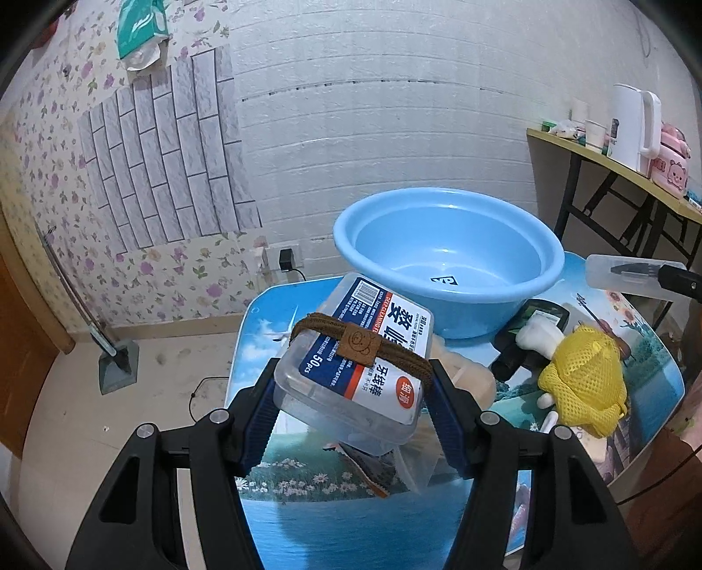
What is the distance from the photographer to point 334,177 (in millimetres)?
728

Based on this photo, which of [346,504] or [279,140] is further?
[279,140]

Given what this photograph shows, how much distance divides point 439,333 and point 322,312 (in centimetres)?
17.3

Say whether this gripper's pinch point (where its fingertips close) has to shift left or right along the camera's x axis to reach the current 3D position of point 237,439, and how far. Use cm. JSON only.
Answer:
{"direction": "left", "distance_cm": 3.4}

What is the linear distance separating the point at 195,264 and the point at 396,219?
79.8cm

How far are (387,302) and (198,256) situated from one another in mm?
913

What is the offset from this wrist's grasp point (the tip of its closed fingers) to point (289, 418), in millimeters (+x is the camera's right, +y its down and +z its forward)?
(-56, 76, 83)

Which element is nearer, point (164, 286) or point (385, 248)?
point (385, 248)

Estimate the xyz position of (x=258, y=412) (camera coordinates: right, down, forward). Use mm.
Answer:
(-31, 39, 79)

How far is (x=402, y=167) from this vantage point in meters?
0.723

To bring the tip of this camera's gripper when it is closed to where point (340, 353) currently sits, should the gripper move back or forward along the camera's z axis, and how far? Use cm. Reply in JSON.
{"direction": "back", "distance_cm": 3.6}

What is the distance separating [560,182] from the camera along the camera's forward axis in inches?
29.44

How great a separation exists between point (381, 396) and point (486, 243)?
1.093 ft

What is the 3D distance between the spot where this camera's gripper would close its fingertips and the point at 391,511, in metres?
0.125

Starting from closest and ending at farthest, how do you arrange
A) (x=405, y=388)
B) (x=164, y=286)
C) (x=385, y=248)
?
1. (x=405, y=388)
2. (x=385, y=248)
3. (x=164, y=286)

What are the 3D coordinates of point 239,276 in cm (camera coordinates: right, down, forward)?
(-40.7, -5.9, 91.0)

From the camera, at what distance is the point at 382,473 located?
15.7 centimetres

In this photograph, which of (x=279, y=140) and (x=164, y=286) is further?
(x=164, y=286)

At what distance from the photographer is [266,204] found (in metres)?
0.755

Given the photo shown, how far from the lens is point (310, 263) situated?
90.6 cm

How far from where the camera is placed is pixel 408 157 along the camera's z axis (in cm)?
70.4

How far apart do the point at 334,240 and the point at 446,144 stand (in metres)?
0.647

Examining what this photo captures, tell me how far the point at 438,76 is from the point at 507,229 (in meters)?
0.565

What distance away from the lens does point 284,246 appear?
0.851m

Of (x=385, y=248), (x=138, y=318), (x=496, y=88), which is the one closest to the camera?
(x=385, y=248)

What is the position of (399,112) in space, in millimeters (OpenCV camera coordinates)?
(127, -498, 615)

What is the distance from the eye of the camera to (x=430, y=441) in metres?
0.149
